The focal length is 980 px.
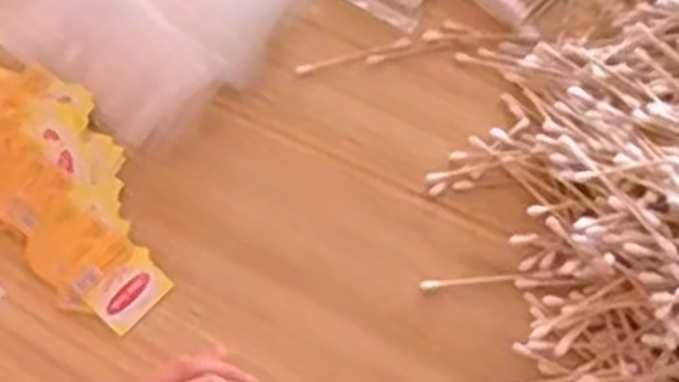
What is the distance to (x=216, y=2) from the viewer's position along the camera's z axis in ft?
1.699

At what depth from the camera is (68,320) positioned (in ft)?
1.538

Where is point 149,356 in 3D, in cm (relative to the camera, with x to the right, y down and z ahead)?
(-9.3, 8.1, 47.3)

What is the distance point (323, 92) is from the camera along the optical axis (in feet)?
1.743

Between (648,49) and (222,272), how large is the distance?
25.9 cm

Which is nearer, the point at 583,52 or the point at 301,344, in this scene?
the point at 301,344

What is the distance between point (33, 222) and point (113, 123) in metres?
0.068

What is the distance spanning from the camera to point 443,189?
0.525 m

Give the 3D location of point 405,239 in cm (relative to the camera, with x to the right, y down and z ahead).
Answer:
(3.3, 2.5, 51.3)

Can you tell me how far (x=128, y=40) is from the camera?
508mm

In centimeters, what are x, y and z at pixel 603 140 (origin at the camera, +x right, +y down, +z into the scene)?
(12.9, -2.5, 51.0)

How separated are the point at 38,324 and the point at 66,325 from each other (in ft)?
0.044

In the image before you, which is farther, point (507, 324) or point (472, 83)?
point (472, 83)

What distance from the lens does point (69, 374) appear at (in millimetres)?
464

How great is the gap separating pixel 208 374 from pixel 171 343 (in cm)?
5.0

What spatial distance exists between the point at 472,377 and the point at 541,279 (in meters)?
0.063

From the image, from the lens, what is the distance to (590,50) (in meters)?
0.552

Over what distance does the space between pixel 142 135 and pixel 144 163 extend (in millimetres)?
15

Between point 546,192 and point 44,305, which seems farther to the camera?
point 546,192

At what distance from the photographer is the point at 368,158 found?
524 mm

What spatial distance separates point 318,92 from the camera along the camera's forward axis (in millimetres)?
530
